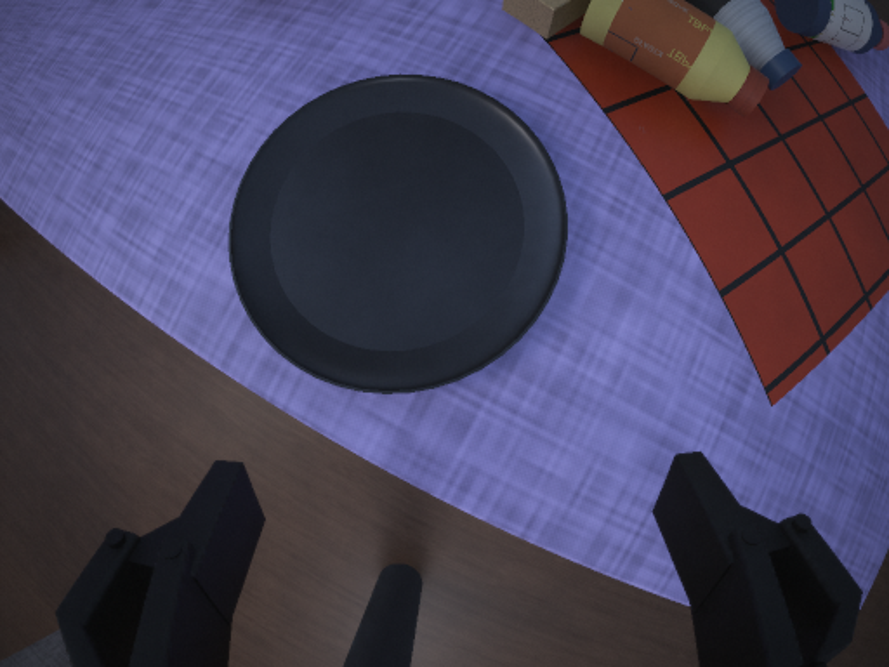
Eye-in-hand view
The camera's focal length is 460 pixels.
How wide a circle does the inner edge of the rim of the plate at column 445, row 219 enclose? 16.1 cm.
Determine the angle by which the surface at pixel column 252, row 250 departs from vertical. 68 deg.
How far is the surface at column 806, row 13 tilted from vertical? 0 deg.
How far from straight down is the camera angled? 7 deg.
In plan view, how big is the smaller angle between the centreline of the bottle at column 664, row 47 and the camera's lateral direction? 33 deg.
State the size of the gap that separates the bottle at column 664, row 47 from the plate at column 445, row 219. 7.3 cm.
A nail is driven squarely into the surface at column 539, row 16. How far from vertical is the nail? 90 deg.
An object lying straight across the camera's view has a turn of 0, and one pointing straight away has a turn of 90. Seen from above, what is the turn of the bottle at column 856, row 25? 5 deg.
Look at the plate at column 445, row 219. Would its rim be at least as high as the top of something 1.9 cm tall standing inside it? No.
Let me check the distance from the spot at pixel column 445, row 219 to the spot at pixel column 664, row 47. 15.2 cm.
